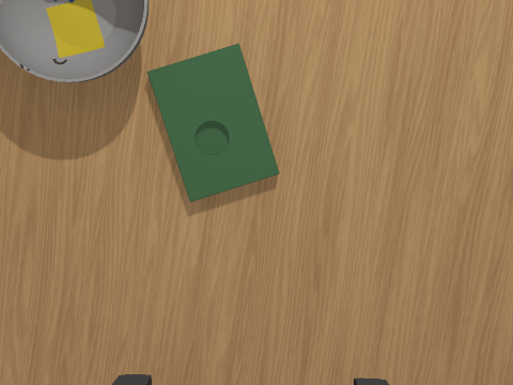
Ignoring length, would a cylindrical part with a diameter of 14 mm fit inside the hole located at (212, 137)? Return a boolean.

true

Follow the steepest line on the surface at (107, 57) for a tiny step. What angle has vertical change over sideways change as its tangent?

47 degrees

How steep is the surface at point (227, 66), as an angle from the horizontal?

0 degrees

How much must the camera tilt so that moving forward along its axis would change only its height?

7 degrees

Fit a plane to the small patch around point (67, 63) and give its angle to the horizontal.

48 degrees

